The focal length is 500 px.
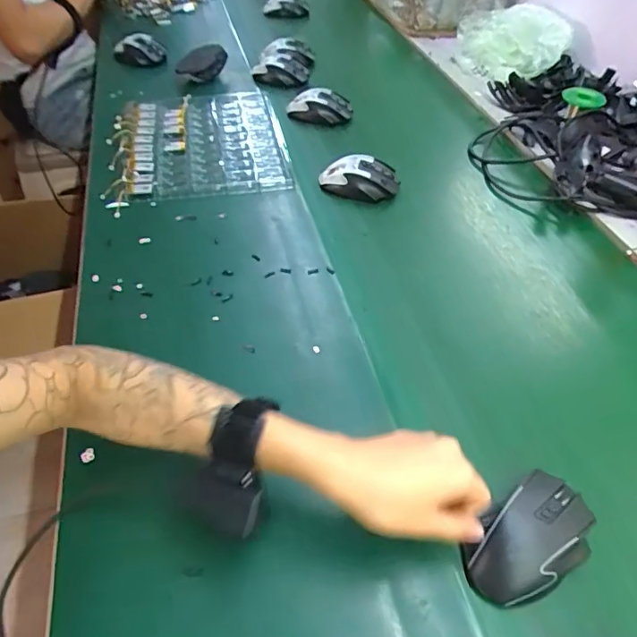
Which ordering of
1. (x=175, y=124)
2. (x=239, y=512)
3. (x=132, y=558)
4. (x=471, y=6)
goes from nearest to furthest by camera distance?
(x=239, y=512) → (x=132, y=558) → (x=175, y=124) → (x=471, y=6)

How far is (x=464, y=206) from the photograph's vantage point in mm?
730

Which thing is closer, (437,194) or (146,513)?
(146,513)

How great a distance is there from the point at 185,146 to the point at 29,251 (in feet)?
2.564

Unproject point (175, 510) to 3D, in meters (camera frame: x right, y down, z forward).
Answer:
(-0.116, 0.157, 0.406)

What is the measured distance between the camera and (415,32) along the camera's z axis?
1193mm

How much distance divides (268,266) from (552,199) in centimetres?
43.3

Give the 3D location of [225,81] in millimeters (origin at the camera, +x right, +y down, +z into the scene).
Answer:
(-187, -473, 994)

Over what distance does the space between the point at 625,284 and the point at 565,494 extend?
1.284ft

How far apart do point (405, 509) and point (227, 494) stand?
0.125 m

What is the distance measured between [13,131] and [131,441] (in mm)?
1333

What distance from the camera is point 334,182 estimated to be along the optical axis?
0.729 meters

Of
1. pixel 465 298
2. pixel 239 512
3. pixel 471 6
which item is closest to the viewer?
pixel 239 512

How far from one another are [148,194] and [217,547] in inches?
19.75

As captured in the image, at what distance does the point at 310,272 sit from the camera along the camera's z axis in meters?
0.613

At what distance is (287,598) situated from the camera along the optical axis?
369mm

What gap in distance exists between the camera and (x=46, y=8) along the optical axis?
1.078 meters

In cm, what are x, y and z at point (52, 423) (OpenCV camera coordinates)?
(-19.4, 7.7, 36.2)

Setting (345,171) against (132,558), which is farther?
(345,171)

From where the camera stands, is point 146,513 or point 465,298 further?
point 465,298

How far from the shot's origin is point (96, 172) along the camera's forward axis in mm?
724

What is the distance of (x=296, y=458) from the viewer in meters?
0.346

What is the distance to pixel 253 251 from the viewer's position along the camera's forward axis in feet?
2.054
